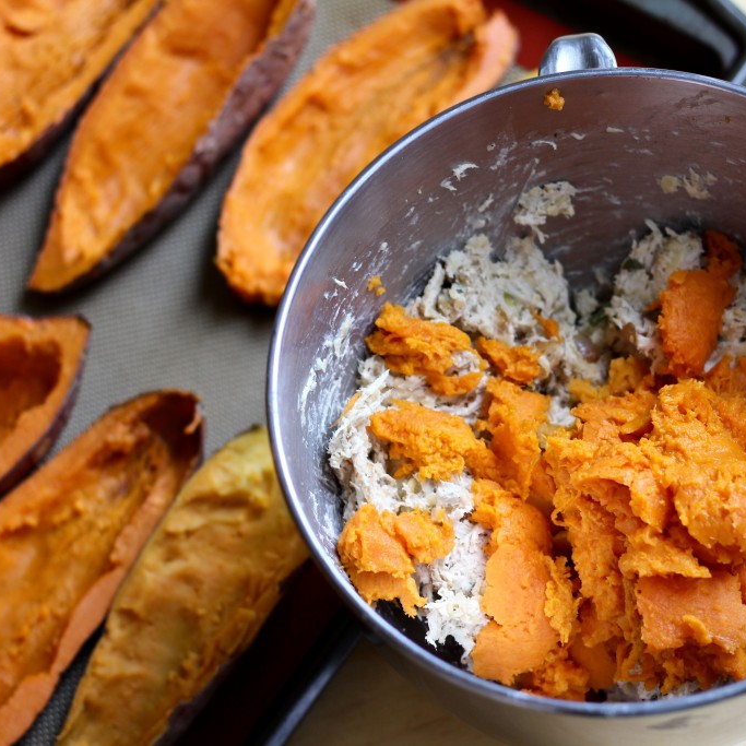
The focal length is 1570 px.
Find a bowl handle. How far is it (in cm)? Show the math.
Location: (577, 54)
Opposite edges: (540, 60), (613, 50)
Size in the image = √((613 − 540)² + (60 − 50)²) = 74 px
Actual size ≈ 2.4 cm
Distance = focal length × actual size ÷ size in the image = 1570 × 2.4 ÷ 74 = 50.9 cm
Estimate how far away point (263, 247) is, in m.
0.667
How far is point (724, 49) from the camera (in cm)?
64.2
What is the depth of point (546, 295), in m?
0.560
